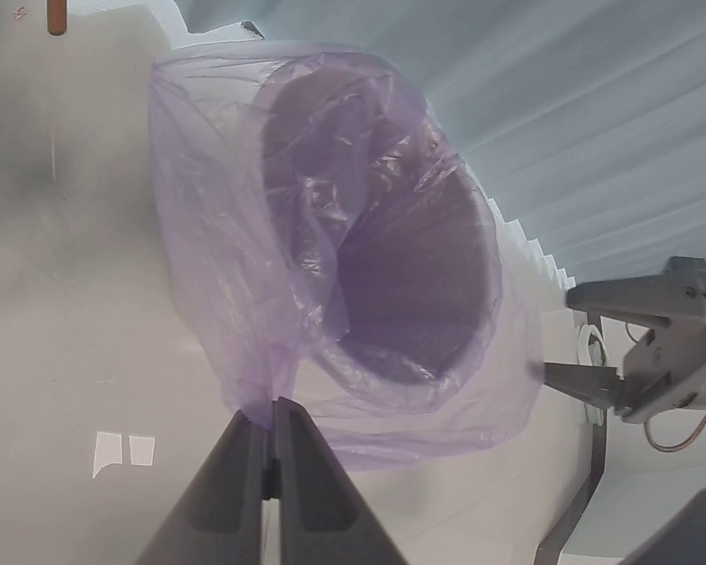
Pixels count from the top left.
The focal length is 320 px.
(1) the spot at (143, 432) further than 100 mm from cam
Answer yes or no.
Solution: Yes
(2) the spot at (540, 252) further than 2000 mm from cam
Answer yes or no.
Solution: No
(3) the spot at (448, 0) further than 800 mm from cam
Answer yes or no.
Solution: No
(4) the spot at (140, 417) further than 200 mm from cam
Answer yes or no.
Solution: Yes
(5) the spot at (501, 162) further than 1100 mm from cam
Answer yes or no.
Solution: No
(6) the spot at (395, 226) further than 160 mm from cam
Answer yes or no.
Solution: Yes
